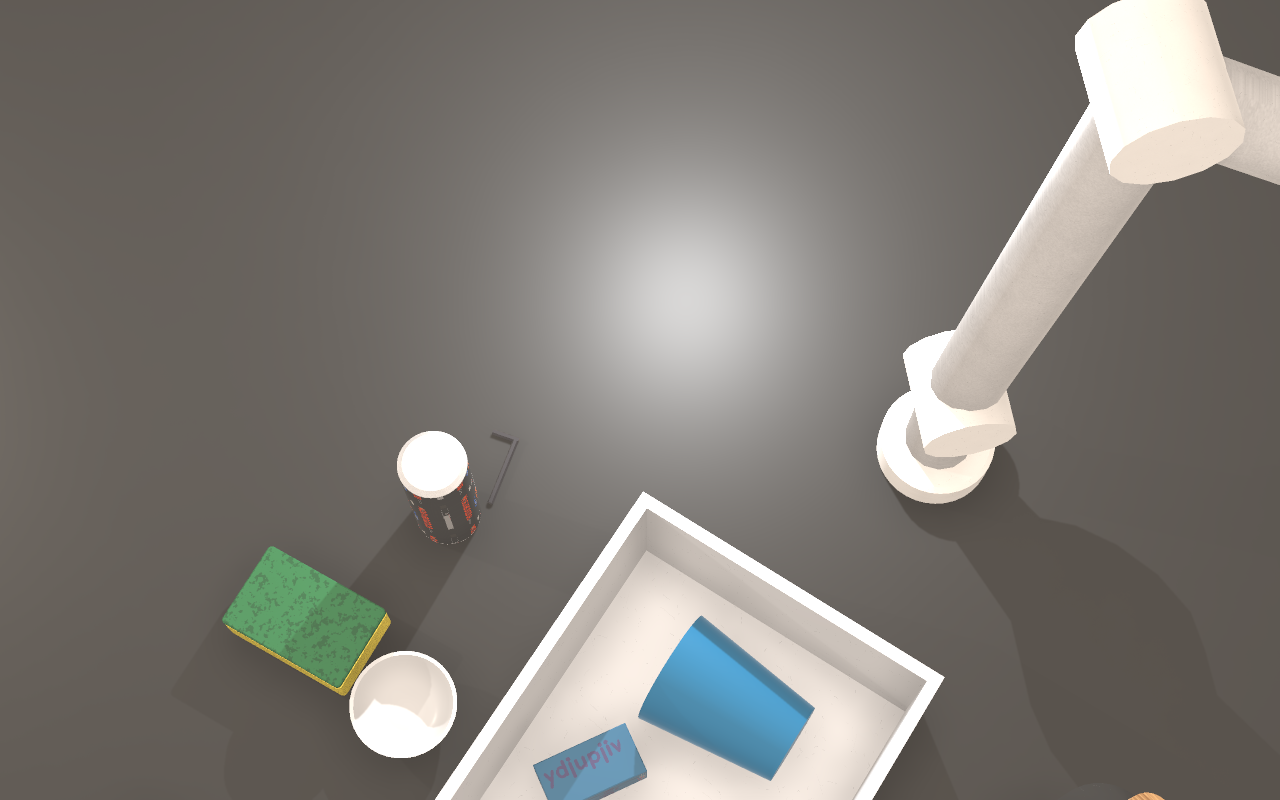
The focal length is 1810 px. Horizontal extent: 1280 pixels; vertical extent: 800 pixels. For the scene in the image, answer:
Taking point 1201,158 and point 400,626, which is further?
point 400,626

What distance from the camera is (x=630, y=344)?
5.028ft

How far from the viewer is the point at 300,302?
1546mm

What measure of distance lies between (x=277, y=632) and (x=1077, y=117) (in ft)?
2.697

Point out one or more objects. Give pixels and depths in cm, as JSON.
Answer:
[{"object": "bowl", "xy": [403, 704], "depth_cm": 142.2}, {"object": "can", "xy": [439, 486], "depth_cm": 134.8}]

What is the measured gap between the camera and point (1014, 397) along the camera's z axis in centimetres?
151.5

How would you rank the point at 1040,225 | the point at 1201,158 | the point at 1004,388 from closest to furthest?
the point at 1201,158 → the point at 1040,225 → the point at 1004,388

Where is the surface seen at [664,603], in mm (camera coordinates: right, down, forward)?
(20, 163, 1451)

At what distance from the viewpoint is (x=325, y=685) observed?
142.4cm

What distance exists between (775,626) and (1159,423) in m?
0.370

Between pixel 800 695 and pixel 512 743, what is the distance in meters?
0.229

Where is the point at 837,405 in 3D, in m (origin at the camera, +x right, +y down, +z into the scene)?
(0.165, 0.005, 1.513)

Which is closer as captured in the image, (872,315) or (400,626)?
(400,626)

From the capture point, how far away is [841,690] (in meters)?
1.426

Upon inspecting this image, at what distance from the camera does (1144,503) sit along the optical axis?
148.3 cm

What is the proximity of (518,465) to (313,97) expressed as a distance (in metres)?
0.395

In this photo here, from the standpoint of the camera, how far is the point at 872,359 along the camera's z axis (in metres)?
1.528

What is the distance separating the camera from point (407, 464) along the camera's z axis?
1354 millimetres
